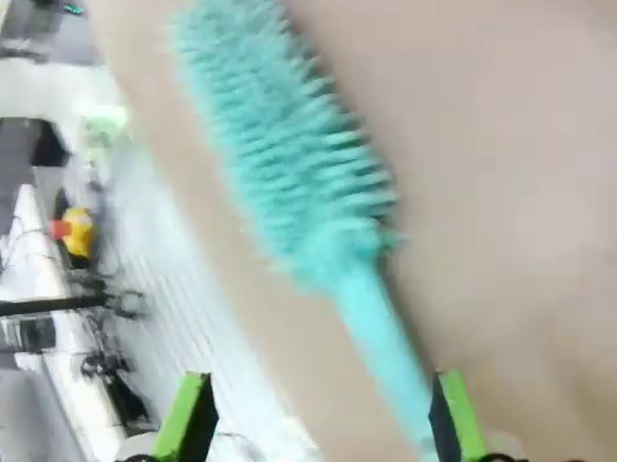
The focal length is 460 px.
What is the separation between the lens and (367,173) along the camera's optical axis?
1.014 feet

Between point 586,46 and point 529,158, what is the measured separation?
0.079 metres

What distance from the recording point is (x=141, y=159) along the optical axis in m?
0.815

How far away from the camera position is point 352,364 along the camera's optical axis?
1.108 feet

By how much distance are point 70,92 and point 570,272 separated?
0.858m

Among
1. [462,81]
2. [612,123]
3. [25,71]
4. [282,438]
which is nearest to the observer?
[612,123]

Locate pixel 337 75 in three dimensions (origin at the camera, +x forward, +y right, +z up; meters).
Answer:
(0.336, 0.022, 0.120)

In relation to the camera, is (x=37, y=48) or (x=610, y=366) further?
(x=37, y=48)

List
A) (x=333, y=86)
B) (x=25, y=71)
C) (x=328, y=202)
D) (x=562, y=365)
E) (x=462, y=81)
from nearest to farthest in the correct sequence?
(x=562, y=365) → (x=462, y=81) → (x=328, y=202) → (x=333, y=86) → (x=25, y=71)

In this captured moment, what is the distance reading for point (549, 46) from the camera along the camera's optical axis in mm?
234

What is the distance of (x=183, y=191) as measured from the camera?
473 mm

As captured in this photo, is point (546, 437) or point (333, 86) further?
point (333, 86)

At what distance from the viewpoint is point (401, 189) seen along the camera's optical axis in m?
0.306

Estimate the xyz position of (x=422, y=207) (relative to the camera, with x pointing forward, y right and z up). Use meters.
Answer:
(0.296, 0.075, 0.016)

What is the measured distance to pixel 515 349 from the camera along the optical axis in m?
0.255

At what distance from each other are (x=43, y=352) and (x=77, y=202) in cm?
37.4

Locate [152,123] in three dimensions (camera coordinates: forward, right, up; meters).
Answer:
(0.515, -0.187, 0.131)

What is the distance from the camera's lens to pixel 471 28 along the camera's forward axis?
26.6cm

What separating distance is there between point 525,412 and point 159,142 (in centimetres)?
45.5

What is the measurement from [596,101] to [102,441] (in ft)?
3.032

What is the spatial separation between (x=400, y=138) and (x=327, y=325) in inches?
6.04

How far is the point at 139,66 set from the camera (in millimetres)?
535

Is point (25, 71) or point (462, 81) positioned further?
point (25, 71)
